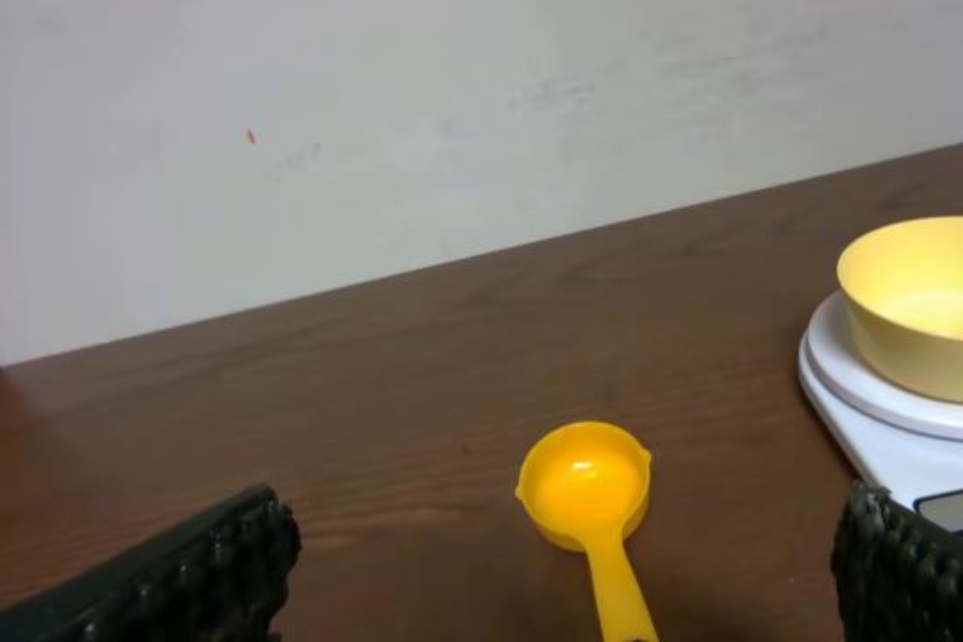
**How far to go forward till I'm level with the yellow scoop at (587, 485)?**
Approximately 6.5 inches

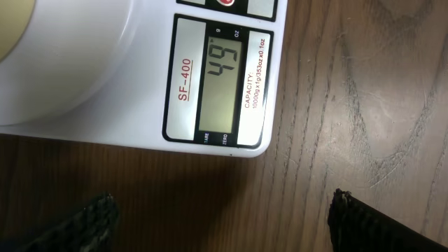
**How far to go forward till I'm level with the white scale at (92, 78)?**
Approximately 1.4 inches

